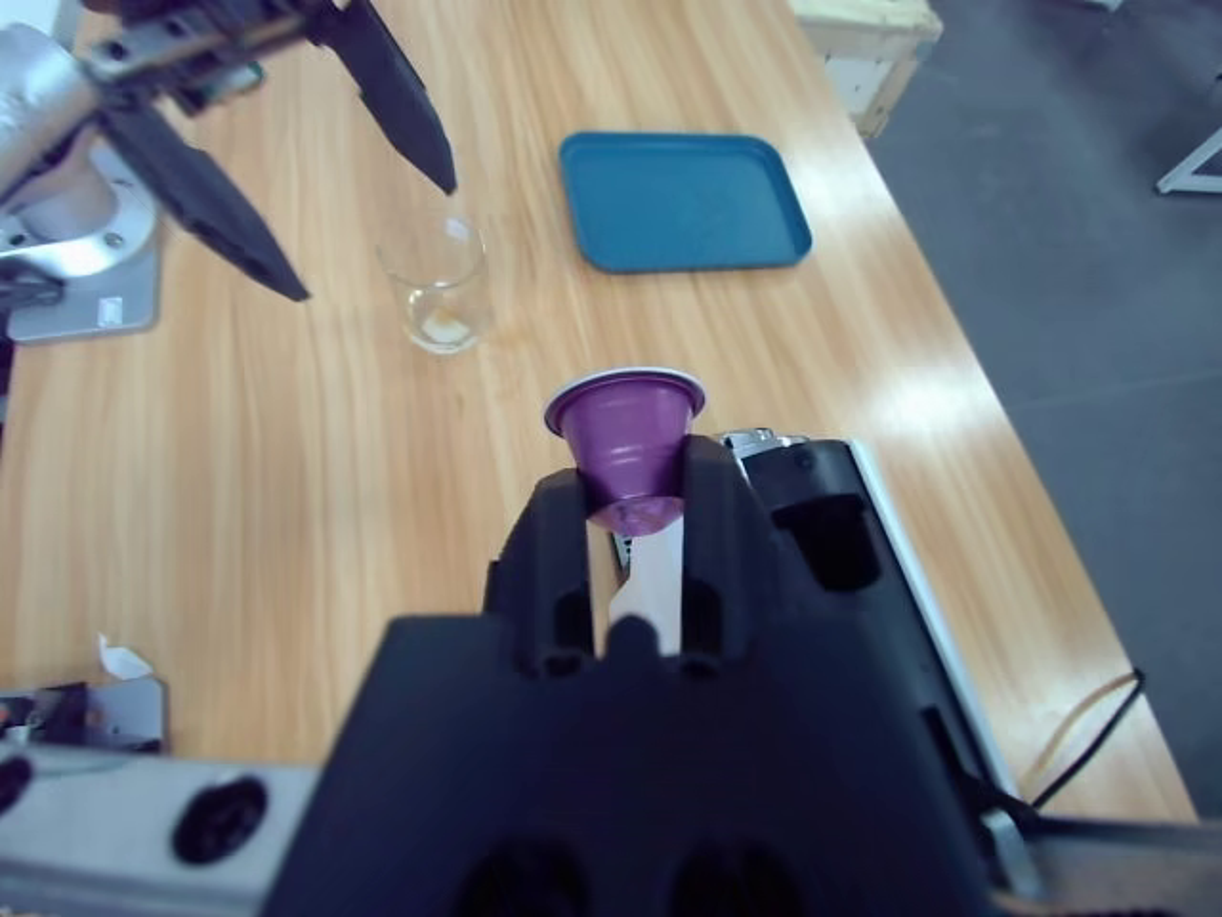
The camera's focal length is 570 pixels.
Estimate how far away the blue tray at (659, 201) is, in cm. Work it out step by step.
Physical size ≈ 24.3 cm
Opposite edges: (569, 202), (799, 202)
Apparent size = 799 - 569 = 230 px
Depth = focal length · physical size / apparent size = 570 · 24.3 / 230 = 60.2 cm
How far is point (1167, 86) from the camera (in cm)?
244.0
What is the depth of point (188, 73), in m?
0.200
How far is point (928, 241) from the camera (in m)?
1.744
